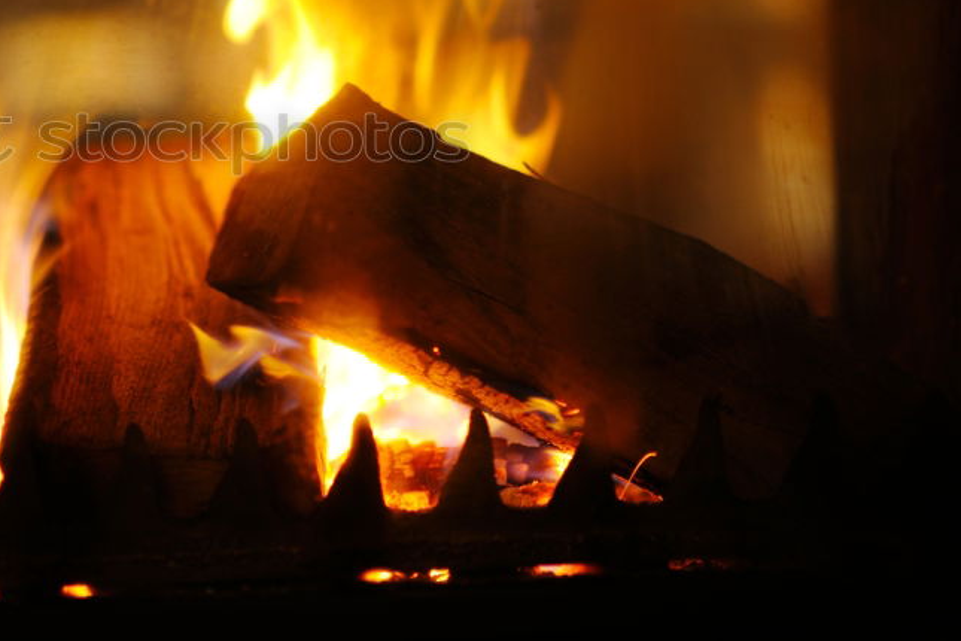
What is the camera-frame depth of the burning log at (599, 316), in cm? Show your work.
Opposite edges: (241, 174), (860, 444)
Real size across the line of sight ~ 20.3 cm
Size in the image = sqrt((860 - 241)**2 + (444 - 174)**2) = 675 px
Focal length ~ 4510 px
Depth = focal length * real size / size in the image = 4510 * 20.3 / 675 = 135.6 cm
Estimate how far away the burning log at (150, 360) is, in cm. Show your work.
Opposite edges: (172, 161), (172, 516)
Real size across the line of sight ~ 10.9 cm
Size in the image = 516 - 161 = 355 px
Depth = focal length * real size / size in the image = 4510 * 10.9 / 355 = 138.5 cm
